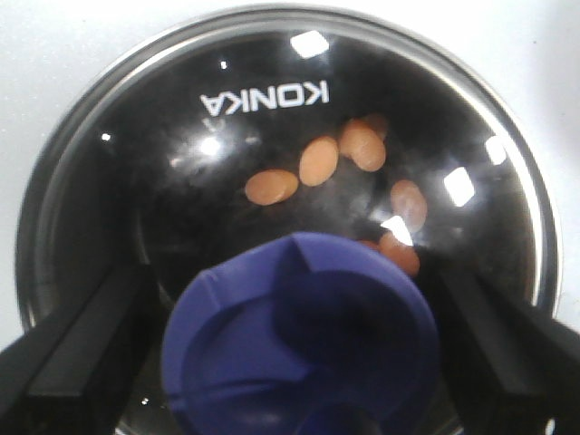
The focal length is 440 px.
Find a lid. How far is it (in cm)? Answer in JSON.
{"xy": [258, 126], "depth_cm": 21.1}
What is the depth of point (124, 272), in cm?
9.8
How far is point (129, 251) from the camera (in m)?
0.21
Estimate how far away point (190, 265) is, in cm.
23.0
